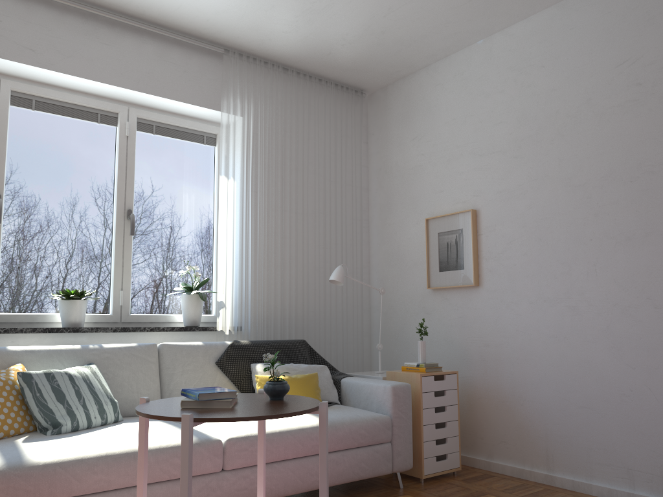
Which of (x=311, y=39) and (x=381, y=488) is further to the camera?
(x=311, y=39)

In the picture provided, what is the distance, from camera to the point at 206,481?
255 centimetres

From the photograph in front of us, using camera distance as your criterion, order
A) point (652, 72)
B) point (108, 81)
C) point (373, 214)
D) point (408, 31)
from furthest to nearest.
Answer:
point (373, 214) → point (408, 31) → point (108, 81) → point (652, 72)

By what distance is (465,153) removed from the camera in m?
4.05

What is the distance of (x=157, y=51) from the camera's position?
150 inches

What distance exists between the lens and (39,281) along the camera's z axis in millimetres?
3482

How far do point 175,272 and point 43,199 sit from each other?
95cm

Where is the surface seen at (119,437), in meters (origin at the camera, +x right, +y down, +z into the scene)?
(-0.92, 0.78, 2.49)

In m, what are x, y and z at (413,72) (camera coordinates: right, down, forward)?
(0.64, -1.46, 4.50)

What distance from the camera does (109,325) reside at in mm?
3675

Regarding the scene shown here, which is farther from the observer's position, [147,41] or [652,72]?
[147,41]

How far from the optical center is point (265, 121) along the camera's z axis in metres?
4.21

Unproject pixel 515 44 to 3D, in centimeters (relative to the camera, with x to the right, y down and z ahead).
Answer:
(121, -140, 377)

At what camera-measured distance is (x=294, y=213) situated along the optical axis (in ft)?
14.0

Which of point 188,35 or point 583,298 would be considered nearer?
point 583,298

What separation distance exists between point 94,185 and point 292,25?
1671 mm

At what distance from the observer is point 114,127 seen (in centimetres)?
385

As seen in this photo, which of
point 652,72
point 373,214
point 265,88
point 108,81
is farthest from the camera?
point 373,214

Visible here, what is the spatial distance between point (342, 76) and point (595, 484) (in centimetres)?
333

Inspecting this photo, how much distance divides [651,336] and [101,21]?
3.69 meters

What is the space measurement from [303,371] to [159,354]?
867 millimetres

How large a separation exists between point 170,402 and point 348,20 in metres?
2.77

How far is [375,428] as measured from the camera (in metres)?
3.16
